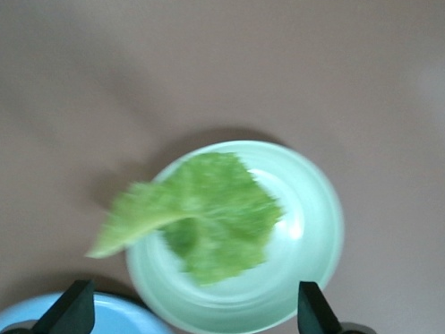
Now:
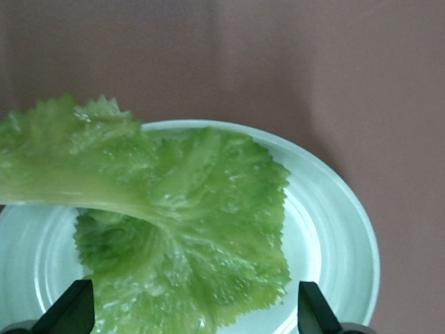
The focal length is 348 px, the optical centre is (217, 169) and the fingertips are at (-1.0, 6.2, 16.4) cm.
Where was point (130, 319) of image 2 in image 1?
[216, 268]
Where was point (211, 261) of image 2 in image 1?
[231, 217]
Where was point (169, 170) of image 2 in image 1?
[180, 191]
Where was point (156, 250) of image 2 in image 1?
[200, 228]
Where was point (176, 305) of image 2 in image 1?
[232, 247]
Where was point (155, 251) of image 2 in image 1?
[200, 228]
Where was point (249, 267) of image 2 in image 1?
[250, 207]
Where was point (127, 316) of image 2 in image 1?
[214, 268]
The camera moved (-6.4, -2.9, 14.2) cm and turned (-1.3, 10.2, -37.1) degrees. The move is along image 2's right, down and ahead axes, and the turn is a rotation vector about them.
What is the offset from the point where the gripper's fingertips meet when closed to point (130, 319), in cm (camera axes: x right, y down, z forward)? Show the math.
In image 1: (216, 268)
Lens distortion: small
With the camera's turn undone = (216, 268) rotated by (1.3, -10.2, 37.1) degrees = (99, 222)
Parallax in y = 222 - 319 = -97 px
Pixels from centre = 222 - 169 = 53 px
Depth = (focal length * move down - pixels from centre * move ahead) / parallax = (348 * (-2.9) - 53 * 14.2) / (-97) = (-1009.2 - 752.6) / (-97) = -1761.8 / (-97) = 18.2 cm
Right of the camera = (x - centre x) * depth / focal length = (130 - 217) * 18.2 / 348 = -4.5 cm
Down from the camera = (y - centre y) * depth / focal length = (319 - 169) * 18.2 / 348 = 7.8 cm
Offset = (right, down, depth) - fingertips = (-4.5, 7.8, 18.2) - (-1.0, 6.2, 16.4) = (-3.5, 1.6, 1.8) cm
If I closed now, would that point be between the fingertips? no
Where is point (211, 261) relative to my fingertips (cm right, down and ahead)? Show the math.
In image 1: (231, 217)
Lens distortion: small
With the camera's turn undone = (231, 217) rotated by (1.3, -10.2, 37.1) degrees = (143, 189)
Parallax in y = 189 - 261 = -72 px
Pixels from centre = 189 - 169 = 20 px
Depth = (focal length * move down - pixels from centre * move ahead) / parallax = (348 * (-2.9) - 20 * 14.2) / (-72) = (-1009.2 - 284) / (-72) = -1293.2 / (-72) = 18.0 cm
Right of the camera = (x - centre x) * depth / focal length = (211 - 217) * 18.0 / 348 = -0.3 cm
Down from the camera = (y - centre y) * depth / focal length = (261 - 169) * 18.0 / 348 = 4.8 cm
Offset = (right, down, depth) - fingertips = (-0.3, 4.8, 18.0) - (-1.0, 6.2, 16.4) = (0.7, -1.4, 1.6) cm
If I closed now, would that point be between the fingertips? no
